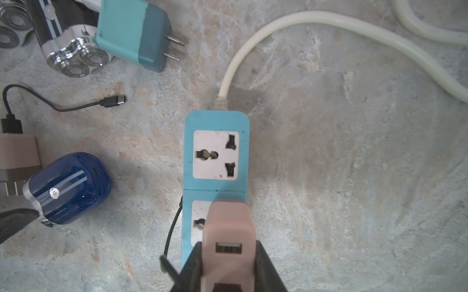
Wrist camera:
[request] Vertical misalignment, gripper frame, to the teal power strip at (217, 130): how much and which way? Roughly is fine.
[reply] up: 5 centimeters
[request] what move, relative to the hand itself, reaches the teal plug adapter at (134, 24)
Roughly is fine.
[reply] left: 7 centimeters, then up: 11 centimeters, then forward: 9 centimeters
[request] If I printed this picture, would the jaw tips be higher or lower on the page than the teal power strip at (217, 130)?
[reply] lower
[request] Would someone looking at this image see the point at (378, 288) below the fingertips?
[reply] yes
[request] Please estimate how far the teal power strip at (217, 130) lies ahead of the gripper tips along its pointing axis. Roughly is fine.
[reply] 5 centimeters
